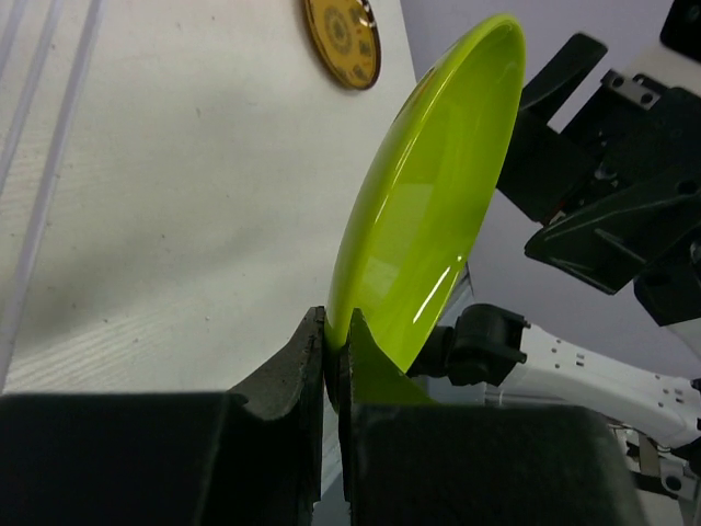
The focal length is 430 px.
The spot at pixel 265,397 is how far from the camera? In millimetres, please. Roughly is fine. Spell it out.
Seventy-six millimetres.
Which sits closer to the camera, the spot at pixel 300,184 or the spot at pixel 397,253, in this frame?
The spot at pixel 397,253.
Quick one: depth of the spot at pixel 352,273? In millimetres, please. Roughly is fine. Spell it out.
One hundred five millimetres.
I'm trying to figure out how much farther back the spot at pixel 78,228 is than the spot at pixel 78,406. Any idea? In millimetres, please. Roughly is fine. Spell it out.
Two hundred twenty millimetres.
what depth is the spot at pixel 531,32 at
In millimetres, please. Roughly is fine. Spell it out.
Six hundred nineteen millimetres.
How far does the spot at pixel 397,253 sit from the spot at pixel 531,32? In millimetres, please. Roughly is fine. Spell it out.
Five hundred ninety-four millimetres.
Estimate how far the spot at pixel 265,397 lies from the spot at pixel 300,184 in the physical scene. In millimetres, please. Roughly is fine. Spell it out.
Three hundred seventy-two millimetres.
